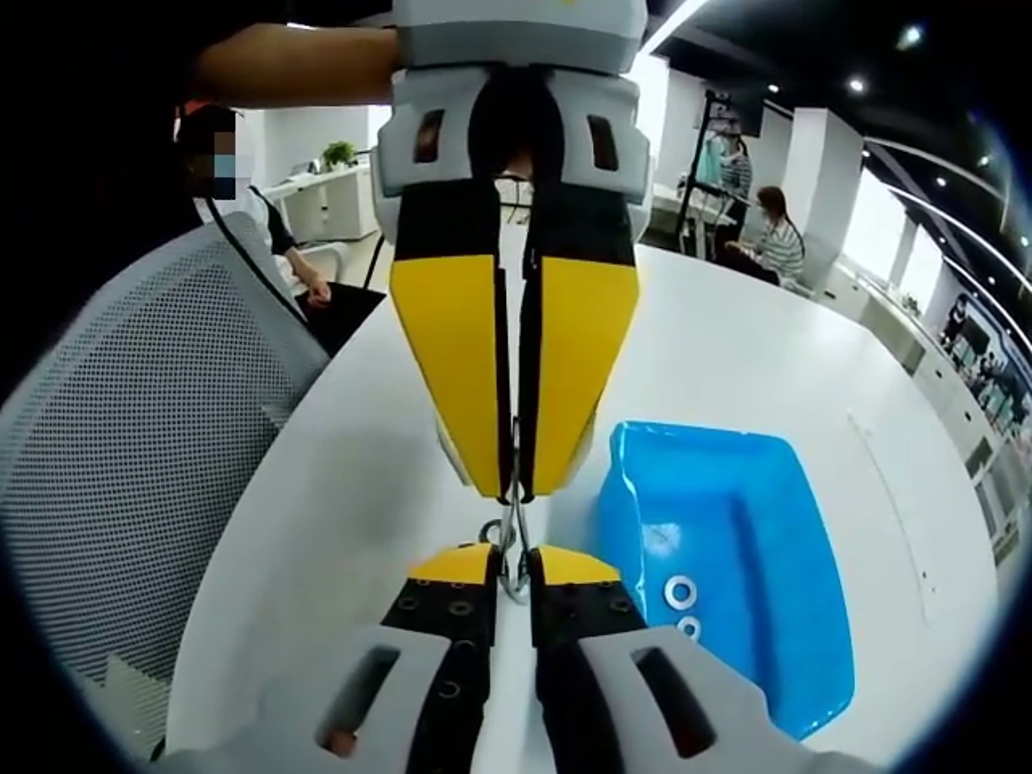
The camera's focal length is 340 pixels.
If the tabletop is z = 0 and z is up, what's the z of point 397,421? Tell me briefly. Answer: It's 0.0 centimeters up.
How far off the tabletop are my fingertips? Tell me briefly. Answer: The tips are 3.8 centimeters up.
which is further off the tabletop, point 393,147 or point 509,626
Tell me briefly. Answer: Point 393,147 is higher.
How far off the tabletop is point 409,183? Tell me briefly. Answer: It's 15.7 centimeters up.
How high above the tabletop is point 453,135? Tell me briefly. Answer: It's 16.9 centimeters up.
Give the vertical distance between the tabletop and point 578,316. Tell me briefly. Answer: Its height is 13.6 centimeters.
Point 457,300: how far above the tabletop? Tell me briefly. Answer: Its height is 13.8 centimeters.
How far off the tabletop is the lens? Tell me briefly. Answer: It's 16.7 centimeters up.
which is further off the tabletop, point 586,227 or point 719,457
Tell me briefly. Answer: Point 586,227 is higher.
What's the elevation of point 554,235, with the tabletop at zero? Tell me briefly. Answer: Its height is 14.8 centimeters.
